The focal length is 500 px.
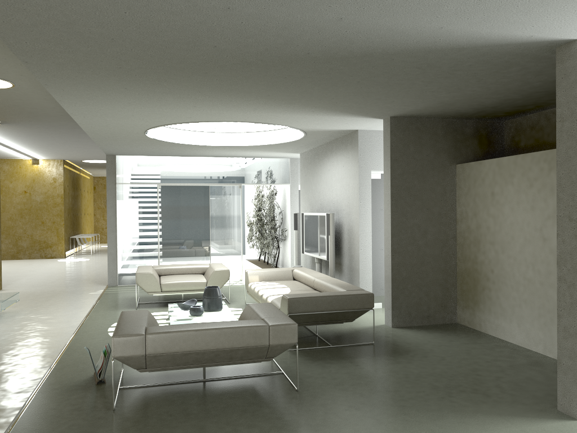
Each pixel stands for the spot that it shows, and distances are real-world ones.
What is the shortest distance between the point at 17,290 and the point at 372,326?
7.22 metres

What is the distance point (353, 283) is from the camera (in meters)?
7.64

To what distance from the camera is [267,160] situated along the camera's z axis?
36.4 feet

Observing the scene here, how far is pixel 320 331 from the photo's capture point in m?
6.26

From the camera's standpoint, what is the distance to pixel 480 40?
3.53 meters

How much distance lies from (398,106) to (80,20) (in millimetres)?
3713

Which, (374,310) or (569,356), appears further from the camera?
(374,310)

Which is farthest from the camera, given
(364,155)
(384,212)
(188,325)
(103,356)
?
(364,155)

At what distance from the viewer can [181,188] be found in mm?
10601

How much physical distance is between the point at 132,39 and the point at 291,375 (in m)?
3.11

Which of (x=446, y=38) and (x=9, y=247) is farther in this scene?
(x=9, y=247)

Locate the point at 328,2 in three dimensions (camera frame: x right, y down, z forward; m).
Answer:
(0.23, -1.22, 2.86)

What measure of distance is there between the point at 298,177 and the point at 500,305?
625cm

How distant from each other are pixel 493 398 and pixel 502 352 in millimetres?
1416

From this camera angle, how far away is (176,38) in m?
3.41

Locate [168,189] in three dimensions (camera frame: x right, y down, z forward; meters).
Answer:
(-2.53, -0.58, 10.54)

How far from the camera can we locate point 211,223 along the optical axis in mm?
10770

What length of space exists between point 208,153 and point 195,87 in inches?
213

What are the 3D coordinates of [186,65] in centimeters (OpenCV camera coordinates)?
(-83, -123, 406)

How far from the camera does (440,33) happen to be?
11.1 ft

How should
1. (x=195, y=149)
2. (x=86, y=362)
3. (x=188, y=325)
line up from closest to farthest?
(x=188, y=325), (x=86, y=362), (x=195, y=149)

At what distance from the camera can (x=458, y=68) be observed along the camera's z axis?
423 cm

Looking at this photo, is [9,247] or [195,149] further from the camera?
[9,247]
